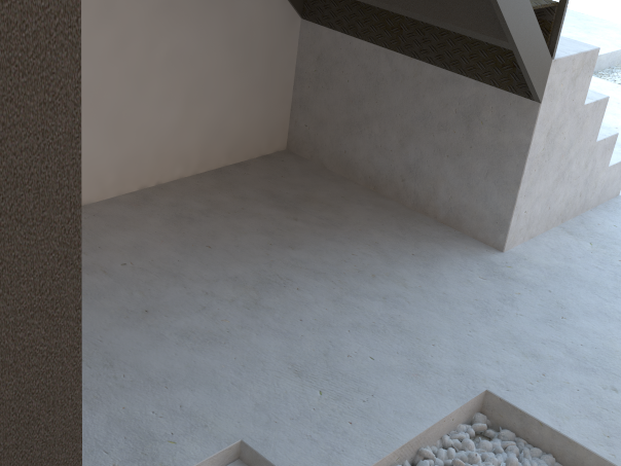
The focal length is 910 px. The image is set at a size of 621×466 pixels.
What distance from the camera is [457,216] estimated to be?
3.48 metres

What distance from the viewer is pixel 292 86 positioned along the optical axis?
3907 millimetres

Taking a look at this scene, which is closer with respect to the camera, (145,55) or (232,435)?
(232,435)

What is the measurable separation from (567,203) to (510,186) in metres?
0.46

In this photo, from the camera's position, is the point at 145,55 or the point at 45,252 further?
the point at 145,55

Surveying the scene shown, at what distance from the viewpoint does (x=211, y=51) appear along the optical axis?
11.4 feet

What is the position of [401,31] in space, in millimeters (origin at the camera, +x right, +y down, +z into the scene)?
(340, -753, 3431)

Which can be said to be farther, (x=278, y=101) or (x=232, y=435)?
(x=278, y=101)

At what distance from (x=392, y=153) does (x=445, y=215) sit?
333 millimetres

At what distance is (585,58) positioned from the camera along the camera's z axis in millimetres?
3230

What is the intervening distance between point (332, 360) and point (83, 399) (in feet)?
2.35

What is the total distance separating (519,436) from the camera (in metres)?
2.55

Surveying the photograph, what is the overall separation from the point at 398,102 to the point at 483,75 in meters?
0.41

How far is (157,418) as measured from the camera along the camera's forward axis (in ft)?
7.54

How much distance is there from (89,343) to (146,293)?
32cm

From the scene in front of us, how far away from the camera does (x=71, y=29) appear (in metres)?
1.44

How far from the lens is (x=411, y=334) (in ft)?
9.18

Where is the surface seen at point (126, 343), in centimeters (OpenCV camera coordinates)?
(-52, 31, 258)

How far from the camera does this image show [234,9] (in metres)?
3.49

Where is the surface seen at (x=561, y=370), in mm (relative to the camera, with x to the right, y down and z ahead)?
(753, 413, 2722)

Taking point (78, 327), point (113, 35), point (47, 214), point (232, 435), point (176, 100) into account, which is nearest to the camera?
point (47, 214)

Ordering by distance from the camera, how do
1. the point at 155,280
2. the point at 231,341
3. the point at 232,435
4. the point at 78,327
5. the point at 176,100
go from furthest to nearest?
1. the point at 176,100
2. the point at 155,280
3. the point at 231,341
4. the point at 232,435
5. the point at 78,327

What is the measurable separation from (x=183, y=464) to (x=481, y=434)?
0.90 m
